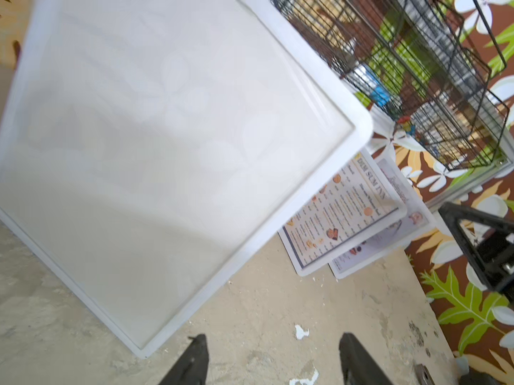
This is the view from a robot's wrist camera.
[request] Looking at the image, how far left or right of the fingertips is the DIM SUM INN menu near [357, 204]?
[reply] For the fingers to line up with the DIM SUM INN menu near [357, 204], the hand should shift 0.136 metres right.
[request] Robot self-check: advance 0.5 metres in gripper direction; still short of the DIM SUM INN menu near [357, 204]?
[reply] no
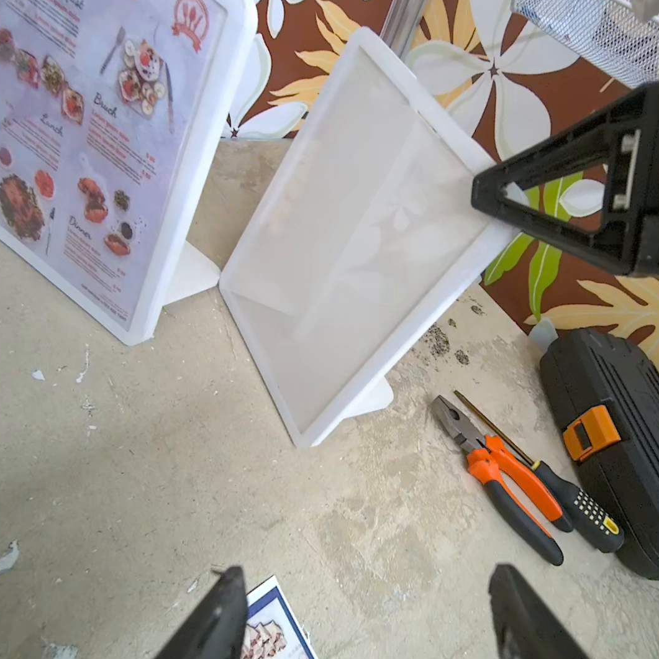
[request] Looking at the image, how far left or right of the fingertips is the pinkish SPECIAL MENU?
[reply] For the fingers to line up with the pinkish SPECIAL MENU, the hand should shift 0.154 metres left.
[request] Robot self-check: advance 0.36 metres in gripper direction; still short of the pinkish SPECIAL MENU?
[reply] no
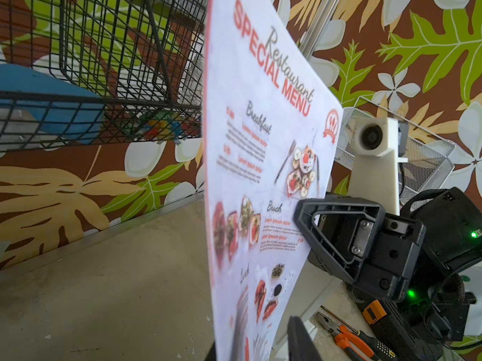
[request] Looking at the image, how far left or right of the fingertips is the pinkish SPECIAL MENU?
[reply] For the fingers to line up with the pinkish SPECIAL MENU, the hand should shift 0.003 metres right.
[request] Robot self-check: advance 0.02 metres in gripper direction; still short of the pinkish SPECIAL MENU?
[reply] yes
